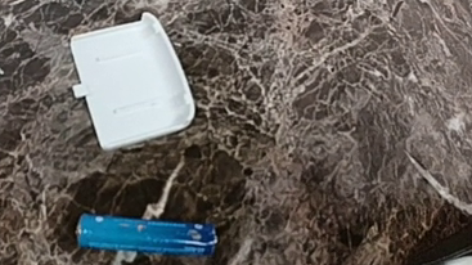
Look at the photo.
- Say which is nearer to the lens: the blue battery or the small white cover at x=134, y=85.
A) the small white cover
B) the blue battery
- B) the blue battery
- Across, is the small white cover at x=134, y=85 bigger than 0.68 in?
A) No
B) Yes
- B) Yes
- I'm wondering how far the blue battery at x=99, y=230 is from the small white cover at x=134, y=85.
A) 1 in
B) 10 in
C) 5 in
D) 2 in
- D) 2 in
